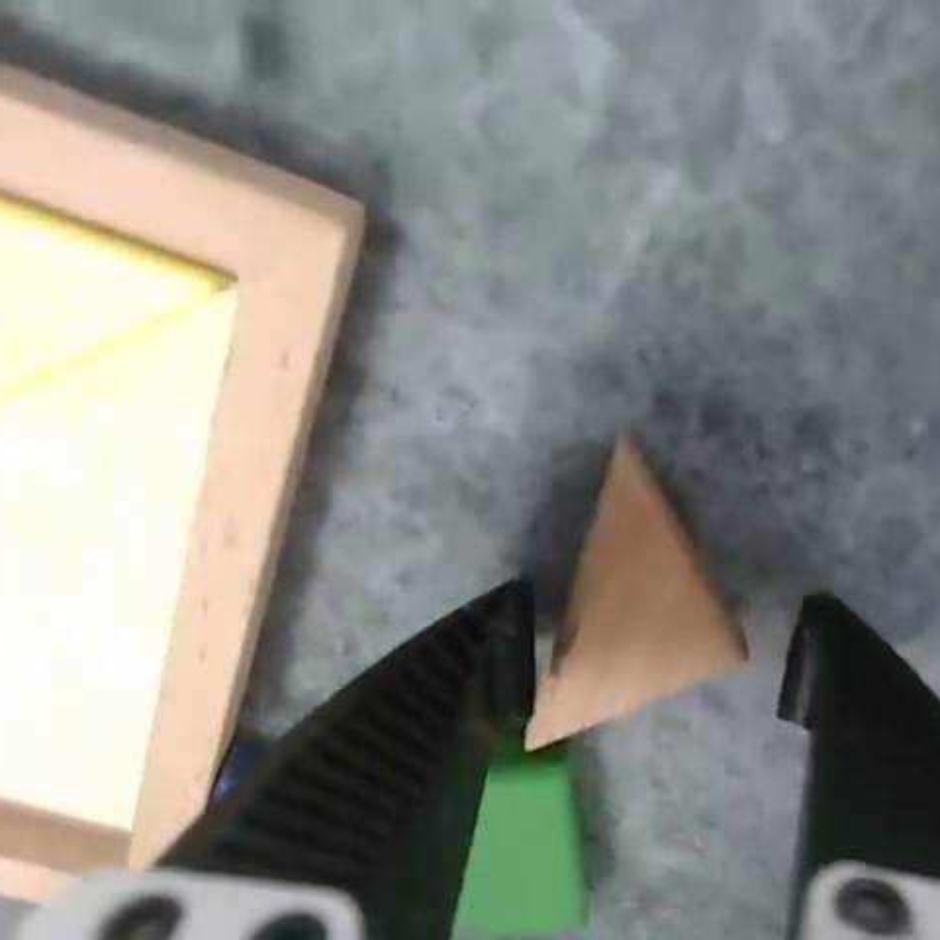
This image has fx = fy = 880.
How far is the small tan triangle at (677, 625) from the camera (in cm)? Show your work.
Actual size ≈ 2.3 cm
Opposite edges: (573, 593), (745, 647)
Size in pixels = √((745 - 573)² + (647 - 593)²) = 180 px
Depth = focal length × actual size / size in pixels = 880 × 2.3 / 180 = 11.2 cm
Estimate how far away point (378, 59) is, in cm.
9.3
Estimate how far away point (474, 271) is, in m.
0.102
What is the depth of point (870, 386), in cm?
10.6
